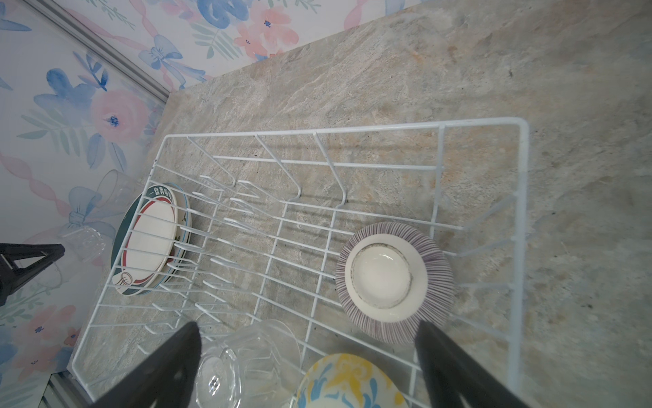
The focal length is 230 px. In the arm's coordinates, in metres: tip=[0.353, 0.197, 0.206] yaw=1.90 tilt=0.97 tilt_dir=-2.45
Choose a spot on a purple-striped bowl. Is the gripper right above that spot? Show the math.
Purple-striped bowl: at (394, 283)
Going straight down, the gripper lands at: (372, 321)
Gap right in the picture ≈ 0.025 m
Gap up in the picture ≈ 0.026 m
Picture right, in the arm's axes = (cos(yaw), sin(yaw)) = (cos(1.90), sin(1.90)) = (-0.323, 0.946)
Picture up, in the arm's axes = (-sin(yaw), cos(yaw)) = (-0.946, -0.323)
Move = gap right · picture right + gap up · picture up = 0.025 · (-0.323, 0.946) + 0.026 · (-0.946, -0.323) = (-0.033, 0.015) m
Goal = tip + move = (0.353, 0.197) + (-0.033, 0.015) = (0.320, 0.212) m
Distance to move = √((-0.033)² + 0.015²) = 0.036 m
Lined up (within 0.02 m)? 0.036 ≥ 0.02, so no
